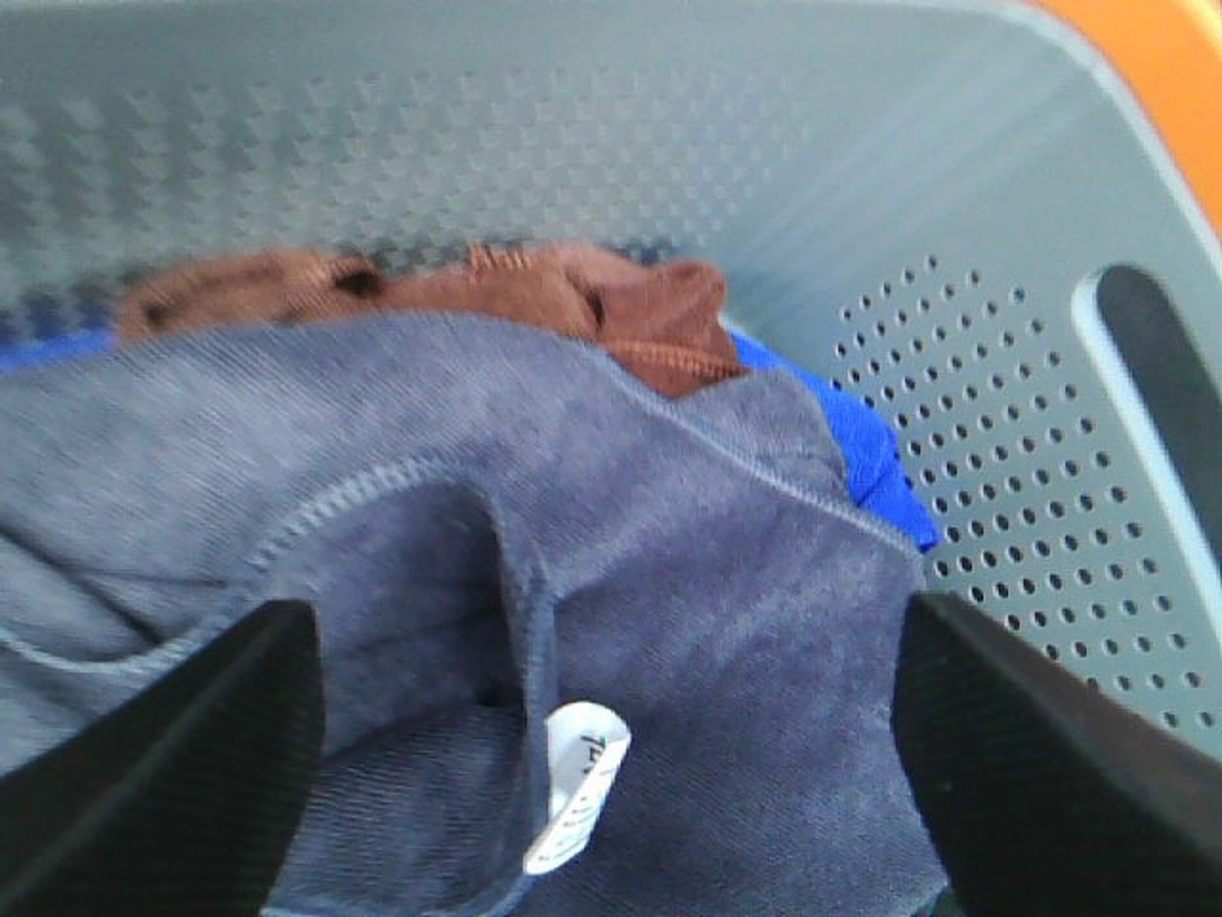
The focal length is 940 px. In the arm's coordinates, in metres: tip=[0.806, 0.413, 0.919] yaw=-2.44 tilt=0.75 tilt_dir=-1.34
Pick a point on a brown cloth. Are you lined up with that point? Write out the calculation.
Brown cloth: pixel (556, 295)
Where the gripper would land if lowered vertically: (406, 679)
Gap right in the image ≈ 0.035 m
Gap up in the image ≈ 0.104 m
Image right, in the arm's axes = (cos(yaw), sin(yaw)) = (cos(-2.44), sin(-2.44)) = (-0.764, -0.645)
Image up, in the arm's axes = (-sin(yaw), cos(yaw)) = (0.645, -0.764)
Move = gap right × image right + gap up × image up = 0.035 × (-0.764, -0.645) + 0.104 × (0.645, -0.764) = (0.040, -0.102) m
Target = tip + move = (0.806, 0.413) + (0.040, -0.102) = (0.846, 0.311) m
Distance to move = √(0.040² + (-0.102)²) = 0.110 m
Lined up (within 0.02 m)? 0.110 ≥ 0.02, so no
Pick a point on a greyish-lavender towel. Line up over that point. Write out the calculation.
Greyish-lavender towel: pixel (480, 575)
Where the gripper would land if lowered vertically: (406, 679)
Gap right in the image ≈ 0.013 m
Gap up in the image ≈ 0.023 m
Image right, in the arm's axes = (cos(yaw), sin(yaw)) = (cos(-2.44), sin(-2.44)) = (-0.764, -0.645)
Image up, in the arm's axes = (-sin(yaw), cos(yaw)) = (0.645, -0.764)
Move = gap right × image right + gap up × image up = 0.013 × (-0.764, -0.645) + 0.023 × (0.645, -0.764) = (0.005, -0.026) m
Target = tip + move = (0.806, 0.413) + (0.005, -0.026) = (0.811, 0.387) m
Distance to move = √(0.005² + (-0.026)²) = 0.026 m
Already lined up (within 0.02 m)? 0.026 ≥ 0.02, so no
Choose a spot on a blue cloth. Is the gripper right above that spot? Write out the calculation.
Blue cloth: pixel (869, 461)
Where the gripper would land if lowered vertically: (406, 679)
Gap right in the image ≈ 0.156 m
Gap up in the image ≈ 0.073 m
Image right, in the arm's axes = (cos(yaw), sin(yaw)) = (cos(-2.44), sin(-2.44)) = (-0.764, -0.645)
Image up, in the arm's axes = (-sin(yaw), cos(yaw)) = (0.645, -0.764)
Move = gap right × image right + gap up × image up = 0.156 × (-0.764, -0.645) + 0.073 × (0.645, -0.764) = (-0.072, -0.156) m
Target = tip + move = (0.806, 0.413) + (-0.072, -0.156) = (0.734, 0.257) m
Distance to move = √((-0.072)² + (-0.156)²) = 0.172 m
Lined up (within 0.02 m)? 0.172 ≥ 0.02, so no
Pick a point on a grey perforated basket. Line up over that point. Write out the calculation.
Grey perforated basket: pixel (993, 480)
Where the gripper would land if lowered vertically: (406, 679)
Gap right in the image ≈ 0.176 m
Gap up in the image ≈ 0.062 m
Image right, in the arm's axes = (cos(yaw), sin(yaw)) = (cos(-2.44), sin(-2.44)) = (-0.764, -0.645)
Image up, in the arm's axes = (-sin(yaw), cos(yaw)) = (0.645, -0.764)
Move = gap right × image right + gap up × image up = 0.176 × (-0.764, -0.645) + 0.062 × (0.645, -0.764) = (-0.094, -0.161) m
Target = tip + move = (0.806, 0.413) + (-0.094, -0.161) = (0.712, 0.252) m
Distance to move = √((-0.094)² + (-0.161)²) = 0.186 m
Already lined up (within 0.02 m)? 0.186 ≥ 0.02, so no
